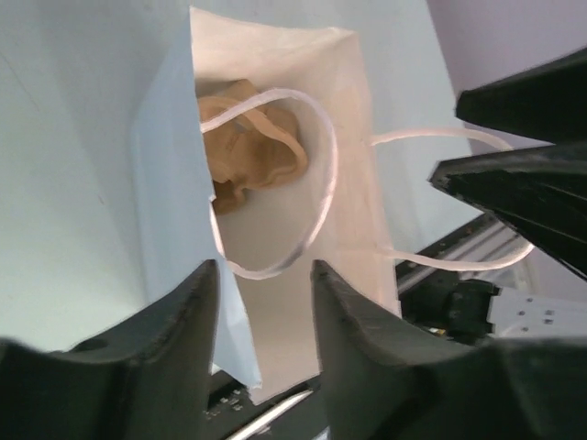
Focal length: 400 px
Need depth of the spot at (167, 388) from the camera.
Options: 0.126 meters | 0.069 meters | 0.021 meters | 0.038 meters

0.069 meters

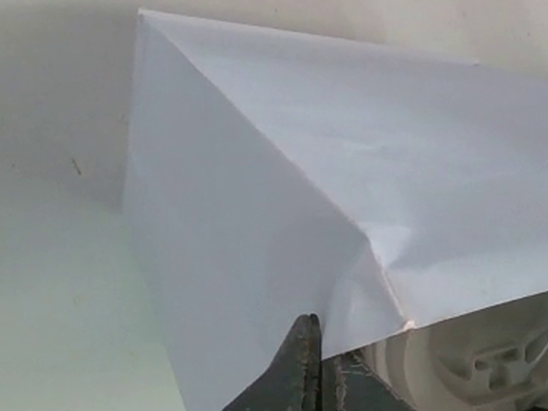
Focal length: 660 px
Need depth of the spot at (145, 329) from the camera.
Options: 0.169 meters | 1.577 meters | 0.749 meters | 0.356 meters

0.356 meters

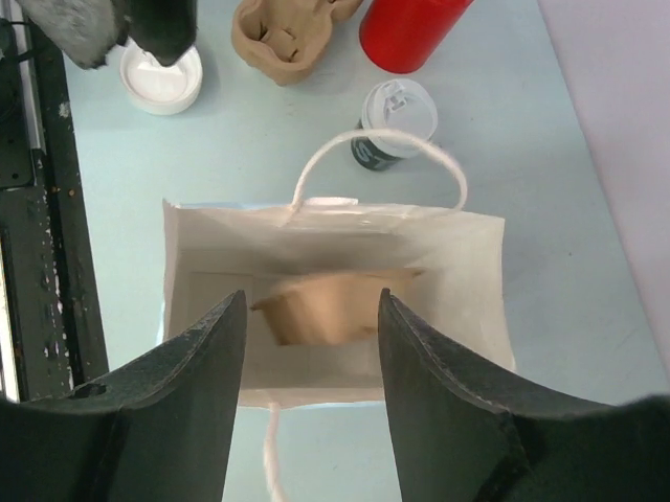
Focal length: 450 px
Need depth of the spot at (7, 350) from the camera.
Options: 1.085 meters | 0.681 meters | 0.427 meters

0.427 meters

